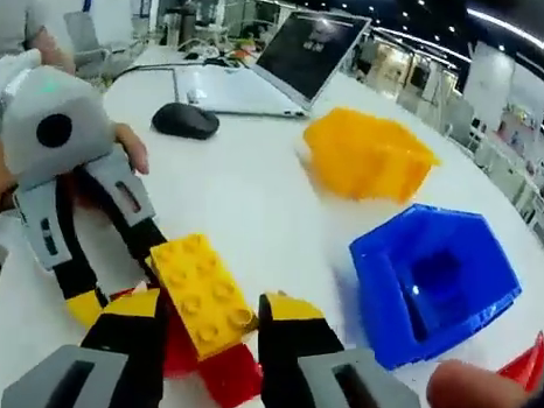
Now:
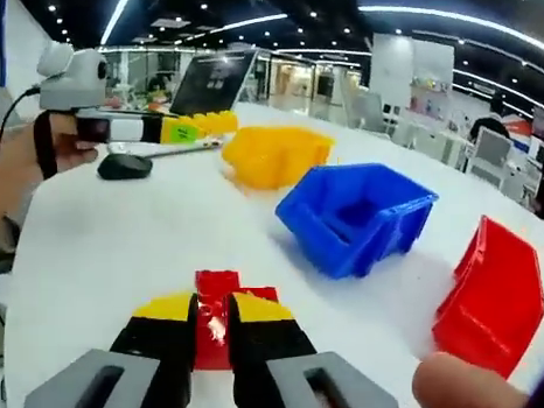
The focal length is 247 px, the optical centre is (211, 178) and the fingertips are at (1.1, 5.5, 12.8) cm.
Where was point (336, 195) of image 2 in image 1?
[423, 242]
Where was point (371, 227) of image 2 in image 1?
[454, 334]
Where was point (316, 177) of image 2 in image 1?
[411, 219]
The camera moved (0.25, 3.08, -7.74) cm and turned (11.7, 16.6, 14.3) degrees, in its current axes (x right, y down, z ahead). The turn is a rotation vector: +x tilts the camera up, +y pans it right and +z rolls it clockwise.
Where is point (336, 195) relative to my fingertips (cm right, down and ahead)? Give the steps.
In image 1: (423, 242)
Lens distortion: large, but it mostly cancels out here
With the camera's turn undone = (423, 242) rotated by (-11.7, -16.6, -14.3) degrees = (341, 241)
Shift in y = 241 - 195 = 46 px
Pixels from centre = 241 - 178 = 63 px
Depth = (focal length * move down - pixels from centre * move ahead) / shift = (247 * 3.08 - 63 * (-7.74)) / 46 = (760.76 - (-487.62)) / 46 = 1248.38 / 46 = 27.1 cm
Right of the camera ≈ 15.1 cm
Down from the camera ≈ 2.1 cm
From the fingertips = (right, down, depth) - fingertips = (15.1, 2.1, 27.1) - (1.1, 5.5, 12.8) = (14.0, -3.4, 14.3) cm
Between the fingers? no
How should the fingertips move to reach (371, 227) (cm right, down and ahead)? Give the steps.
In image 1: (454, 334)
Lens distortion: too large to triangulate
Estimated depth ≈ 16.9 cm
Right of the camera ≈ 13.1 cm
Down from the camera ≈ 4.1 cm
From the fingertips = (right, down, depth) - fingertips = (13.1, 4.1, 16.9) - (1.1, 5.5, 12.8) = (12.0, -1.4, 4.1) cm
Between the fingers? no
